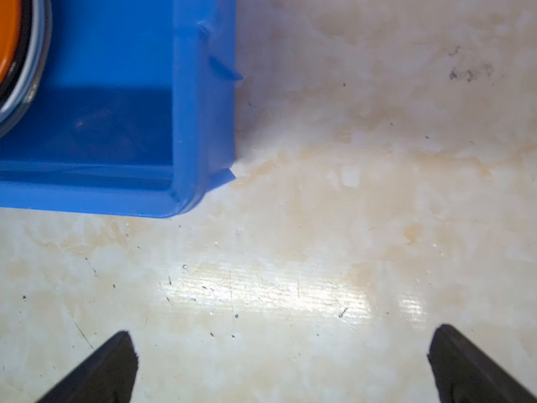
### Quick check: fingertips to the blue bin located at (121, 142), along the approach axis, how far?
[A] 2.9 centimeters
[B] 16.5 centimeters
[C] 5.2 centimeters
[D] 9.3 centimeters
[B]

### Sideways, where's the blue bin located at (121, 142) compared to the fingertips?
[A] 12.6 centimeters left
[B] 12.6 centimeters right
[A]

